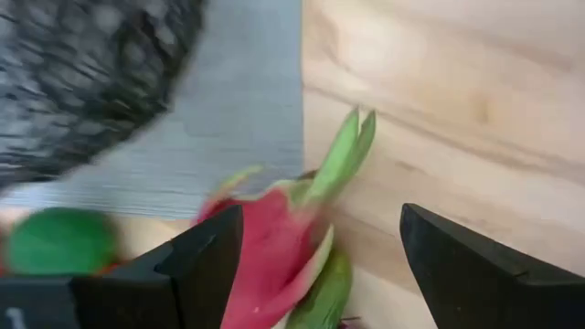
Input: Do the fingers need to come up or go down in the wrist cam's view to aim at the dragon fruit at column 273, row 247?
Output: Down
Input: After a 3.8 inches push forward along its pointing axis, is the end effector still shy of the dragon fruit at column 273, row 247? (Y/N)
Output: N
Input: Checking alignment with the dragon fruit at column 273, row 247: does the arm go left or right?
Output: Left
